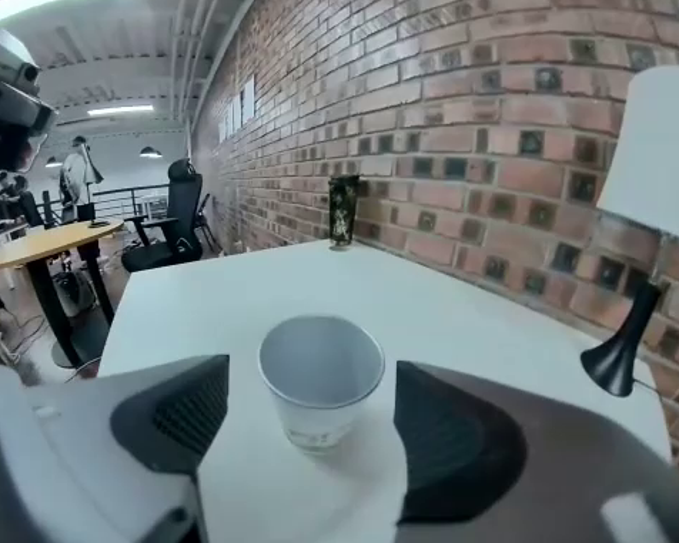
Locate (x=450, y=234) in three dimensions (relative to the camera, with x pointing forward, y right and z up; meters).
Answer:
(0.447, 0.243, 0.078)

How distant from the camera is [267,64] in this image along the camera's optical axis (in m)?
0.854

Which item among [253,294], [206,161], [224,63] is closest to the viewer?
[253,294]

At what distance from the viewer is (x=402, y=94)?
0.426 metres

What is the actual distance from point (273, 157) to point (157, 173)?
4.713 metres

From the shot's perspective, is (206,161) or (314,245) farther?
(206,161)

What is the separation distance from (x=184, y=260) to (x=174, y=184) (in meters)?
0.654

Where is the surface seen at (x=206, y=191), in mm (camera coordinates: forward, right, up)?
(2930, -2133, 1275)

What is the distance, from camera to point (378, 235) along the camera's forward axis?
0.604m

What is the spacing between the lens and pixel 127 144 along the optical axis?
2.807 meters

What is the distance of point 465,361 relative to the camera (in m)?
0.236

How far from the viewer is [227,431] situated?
140 mm

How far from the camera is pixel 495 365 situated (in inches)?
8.92

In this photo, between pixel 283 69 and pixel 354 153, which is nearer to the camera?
pixel 354 153

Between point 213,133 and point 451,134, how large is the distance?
2.879 m

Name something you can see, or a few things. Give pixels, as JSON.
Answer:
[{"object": "cup", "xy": [320, 379]}]

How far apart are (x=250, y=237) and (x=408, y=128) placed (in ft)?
4.540

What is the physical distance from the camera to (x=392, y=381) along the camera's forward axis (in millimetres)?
210
